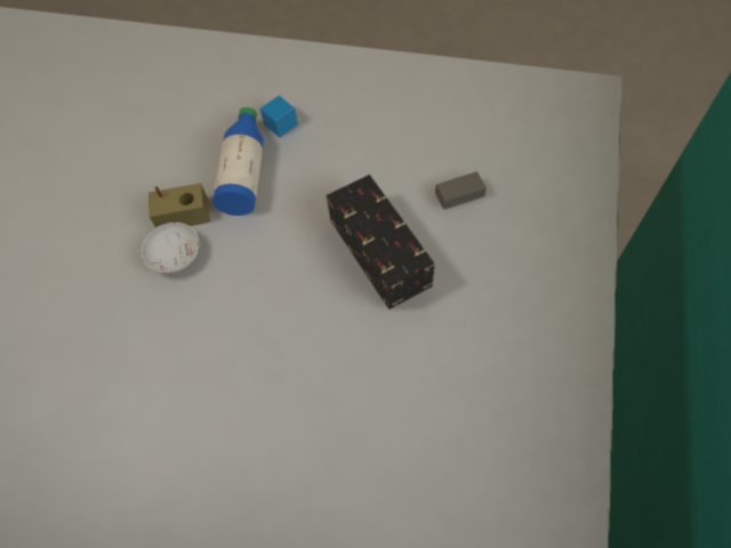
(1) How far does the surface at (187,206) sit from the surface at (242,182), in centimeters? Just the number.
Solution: 9.1
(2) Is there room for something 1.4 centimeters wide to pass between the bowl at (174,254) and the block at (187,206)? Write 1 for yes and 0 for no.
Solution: 0
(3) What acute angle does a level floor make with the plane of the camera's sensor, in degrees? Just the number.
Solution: 29
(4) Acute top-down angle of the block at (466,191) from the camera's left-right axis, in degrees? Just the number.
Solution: 19
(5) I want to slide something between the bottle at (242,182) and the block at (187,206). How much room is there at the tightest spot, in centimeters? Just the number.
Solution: 1.4
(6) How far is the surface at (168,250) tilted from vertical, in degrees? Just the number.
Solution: 90
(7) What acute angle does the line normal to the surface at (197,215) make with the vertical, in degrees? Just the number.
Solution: 90
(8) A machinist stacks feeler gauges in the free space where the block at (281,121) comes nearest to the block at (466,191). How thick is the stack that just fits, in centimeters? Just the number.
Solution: 27.1
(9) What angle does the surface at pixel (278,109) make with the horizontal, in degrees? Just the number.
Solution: 0
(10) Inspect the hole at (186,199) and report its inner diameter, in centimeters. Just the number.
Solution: 2.3
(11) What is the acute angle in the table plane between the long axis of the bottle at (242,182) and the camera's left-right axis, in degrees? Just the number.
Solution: 89
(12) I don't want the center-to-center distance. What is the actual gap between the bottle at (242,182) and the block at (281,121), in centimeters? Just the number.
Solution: 0.7
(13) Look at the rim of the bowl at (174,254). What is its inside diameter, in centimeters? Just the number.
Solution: 8.3
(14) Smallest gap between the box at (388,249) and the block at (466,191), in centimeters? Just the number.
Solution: 8.6
